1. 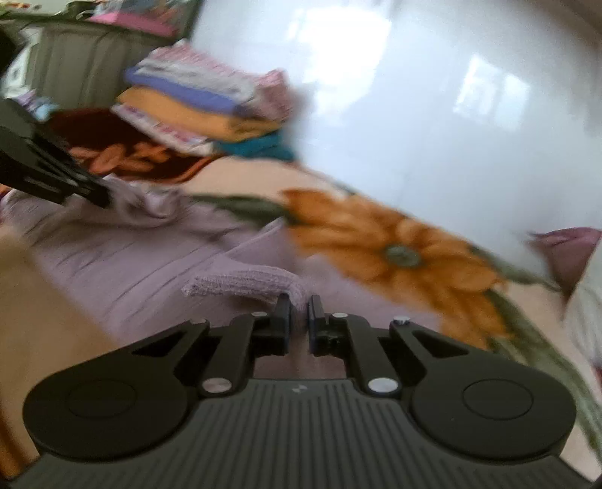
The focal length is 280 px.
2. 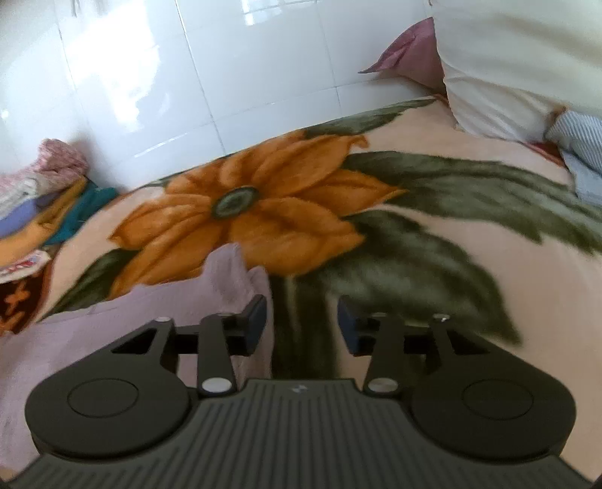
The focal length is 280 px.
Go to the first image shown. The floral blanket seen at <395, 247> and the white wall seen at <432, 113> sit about 428 millimeters from each other.
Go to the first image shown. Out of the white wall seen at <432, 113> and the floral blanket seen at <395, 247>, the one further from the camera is the white wall.
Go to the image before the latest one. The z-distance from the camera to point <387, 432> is 41 millimeters.
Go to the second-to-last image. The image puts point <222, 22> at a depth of 729 millimeters.
